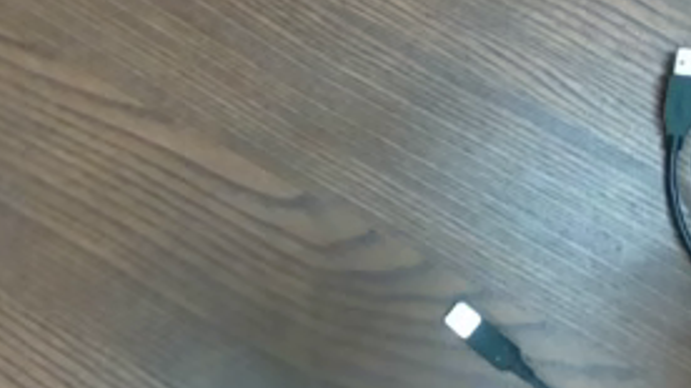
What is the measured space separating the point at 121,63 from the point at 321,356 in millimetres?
182

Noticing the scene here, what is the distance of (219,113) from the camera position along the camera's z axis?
16.37 inches

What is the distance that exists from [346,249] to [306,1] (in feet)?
0.415

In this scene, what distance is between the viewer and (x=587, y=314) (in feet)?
1.292

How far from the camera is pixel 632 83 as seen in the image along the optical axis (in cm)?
39.4

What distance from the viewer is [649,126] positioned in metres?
0.393

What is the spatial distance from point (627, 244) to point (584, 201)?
2.9cm

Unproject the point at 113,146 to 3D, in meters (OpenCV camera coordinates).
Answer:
(-0.119, -0.025, 0.421)

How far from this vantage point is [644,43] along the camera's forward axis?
1.294 ft

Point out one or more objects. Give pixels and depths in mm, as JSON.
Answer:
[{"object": "silver-tipped plug", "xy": [464, 324], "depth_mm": 399}]

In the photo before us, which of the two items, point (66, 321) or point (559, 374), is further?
point (66, 321)

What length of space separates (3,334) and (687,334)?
345mm

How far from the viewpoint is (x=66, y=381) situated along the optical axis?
0.420 m

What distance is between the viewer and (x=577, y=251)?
1.295 feet

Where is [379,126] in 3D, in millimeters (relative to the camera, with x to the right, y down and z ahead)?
(17, -34, 407)

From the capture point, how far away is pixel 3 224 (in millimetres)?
426

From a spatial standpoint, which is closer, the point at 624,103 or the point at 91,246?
the point at 624,103
